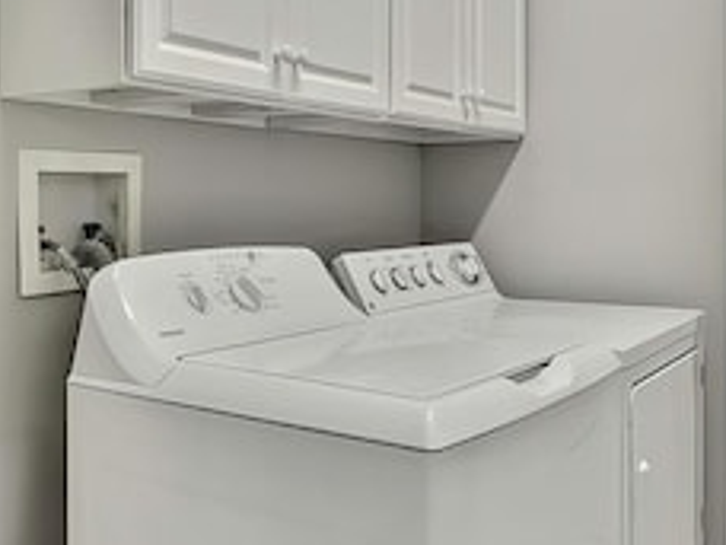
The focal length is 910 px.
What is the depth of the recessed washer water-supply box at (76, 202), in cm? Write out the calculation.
Edge pixels: (60, 149), (60, 295)
True span ≈ 25.9 cm
Span in pixels = 295 - 149 = 146 px
Distance = focal length × true span / span in pixels = 910 × 25.9 / 146 = 161.4 cm
